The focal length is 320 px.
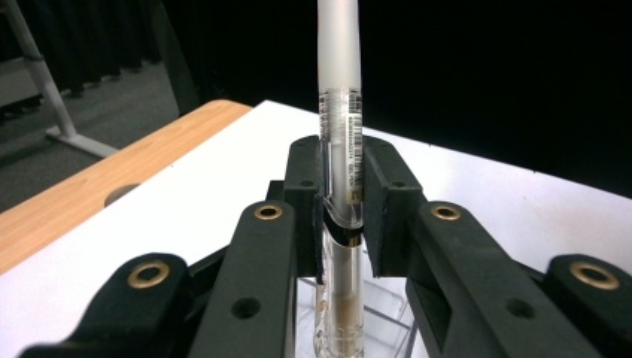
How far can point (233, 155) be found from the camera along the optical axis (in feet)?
1.273

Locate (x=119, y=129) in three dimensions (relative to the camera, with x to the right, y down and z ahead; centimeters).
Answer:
(-105.4, -27.0, 173.0)

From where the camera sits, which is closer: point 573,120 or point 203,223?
point 203,223

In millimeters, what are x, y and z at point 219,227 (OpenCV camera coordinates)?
(-88, 44, 296)

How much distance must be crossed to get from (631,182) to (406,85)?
0.425m

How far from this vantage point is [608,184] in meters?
0.568

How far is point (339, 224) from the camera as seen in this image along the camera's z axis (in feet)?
0.330

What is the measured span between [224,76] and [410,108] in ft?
2.709

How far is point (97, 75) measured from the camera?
2.145 m

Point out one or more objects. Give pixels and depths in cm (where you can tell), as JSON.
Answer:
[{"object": "pen", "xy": [340, 142]}, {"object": "box", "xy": [391, 316], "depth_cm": 23.2}]

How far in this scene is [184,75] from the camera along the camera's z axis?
1.380 m

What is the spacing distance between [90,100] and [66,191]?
2044mm

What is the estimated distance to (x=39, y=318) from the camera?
0.220 metres

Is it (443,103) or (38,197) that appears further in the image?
(443,103)

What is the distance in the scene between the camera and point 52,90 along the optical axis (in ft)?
4.681

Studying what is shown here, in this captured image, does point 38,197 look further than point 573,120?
No

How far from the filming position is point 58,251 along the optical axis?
264 mm

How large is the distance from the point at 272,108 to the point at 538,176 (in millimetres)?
367
